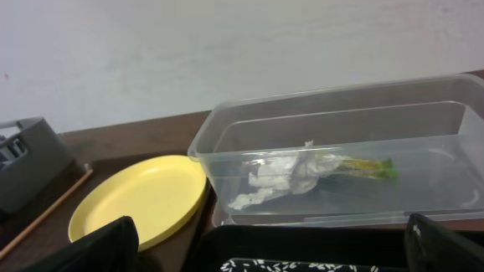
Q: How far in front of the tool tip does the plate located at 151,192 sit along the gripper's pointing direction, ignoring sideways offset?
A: 26.1 centimeters
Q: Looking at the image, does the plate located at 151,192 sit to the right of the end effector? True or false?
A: false
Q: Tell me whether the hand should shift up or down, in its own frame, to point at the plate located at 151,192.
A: down
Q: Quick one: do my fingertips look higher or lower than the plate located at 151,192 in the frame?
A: lower
